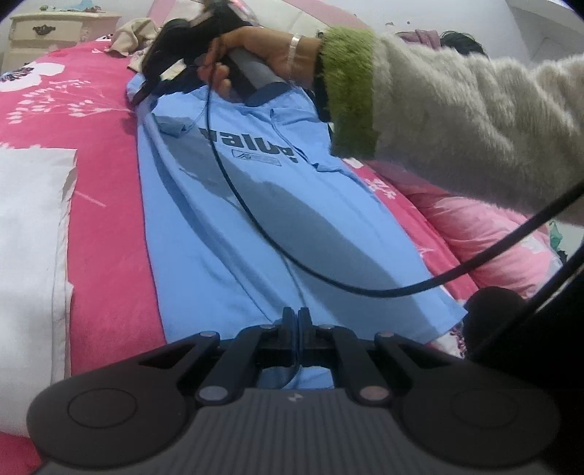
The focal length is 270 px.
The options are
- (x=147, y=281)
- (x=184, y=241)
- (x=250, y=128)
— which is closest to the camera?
(x=147, y=281)

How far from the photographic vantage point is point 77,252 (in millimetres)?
141

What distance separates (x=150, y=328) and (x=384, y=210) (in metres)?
0.40

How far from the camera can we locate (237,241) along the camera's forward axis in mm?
227

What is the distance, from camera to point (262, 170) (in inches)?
13.62

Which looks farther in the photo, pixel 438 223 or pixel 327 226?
pixel 438 223

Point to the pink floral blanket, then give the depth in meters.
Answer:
(106,227), 0.168 meters

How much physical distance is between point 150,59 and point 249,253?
24.1cm

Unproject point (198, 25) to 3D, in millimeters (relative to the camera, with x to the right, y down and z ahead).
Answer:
(-100, -224, 197)

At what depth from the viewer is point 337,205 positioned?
0.37 metres

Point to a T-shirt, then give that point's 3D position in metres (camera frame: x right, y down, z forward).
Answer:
(277, 227), at (-0.018, -0.018, 0.279)

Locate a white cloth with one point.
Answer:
[29,256]

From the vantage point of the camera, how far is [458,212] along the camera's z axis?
21.32 inches

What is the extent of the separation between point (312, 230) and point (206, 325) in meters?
0.17

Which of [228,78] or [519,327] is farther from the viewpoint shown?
[519,327]

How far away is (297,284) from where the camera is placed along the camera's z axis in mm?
237

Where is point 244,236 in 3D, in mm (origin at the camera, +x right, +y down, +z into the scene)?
(-45, -6, 240)

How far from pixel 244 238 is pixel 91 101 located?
1.007ft

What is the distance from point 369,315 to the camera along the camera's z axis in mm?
260

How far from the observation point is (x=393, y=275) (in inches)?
12.75
